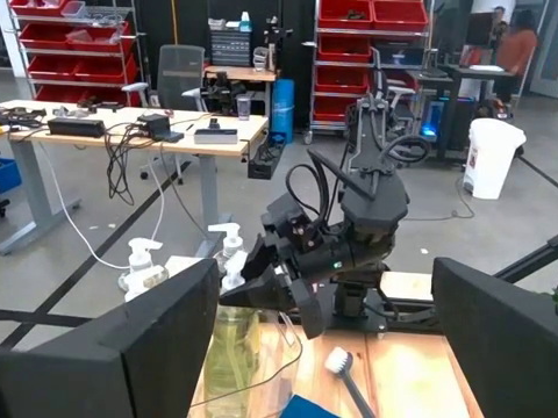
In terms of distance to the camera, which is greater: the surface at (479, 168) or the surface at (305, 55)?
surface at (305, 55)

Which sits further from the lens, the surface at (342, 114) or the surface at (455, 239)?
surface at (342, 114)

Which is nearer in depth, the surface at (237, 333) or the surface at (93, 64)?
surface at (237, 333)

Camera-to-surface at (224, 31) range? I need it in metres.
3.81

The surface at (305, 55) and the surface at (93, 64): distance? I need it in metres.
2.43

